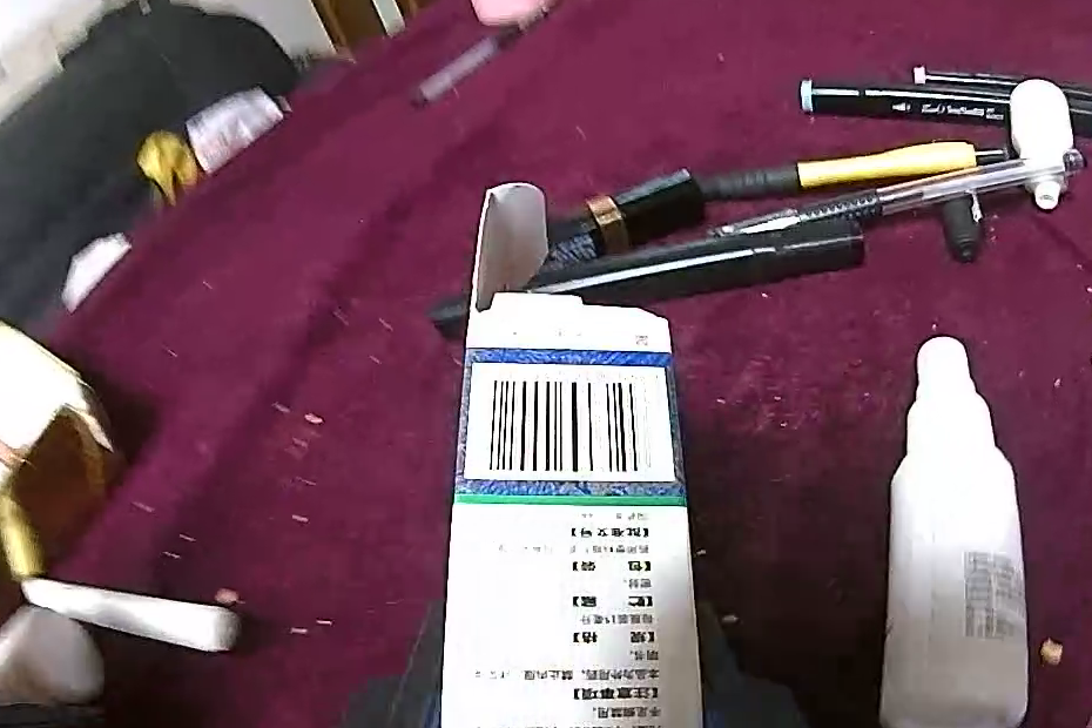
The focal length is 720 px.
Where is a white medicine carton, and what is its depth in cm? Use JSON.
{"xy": [571, 620], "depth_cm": 9.6}
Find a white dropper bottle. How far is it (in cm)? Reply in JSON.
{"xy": [956, 674], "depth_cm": 11.1}
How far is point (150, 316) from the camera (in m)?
0.348
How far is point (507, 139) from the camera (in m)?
0.346
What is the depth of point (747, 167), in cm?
27.5
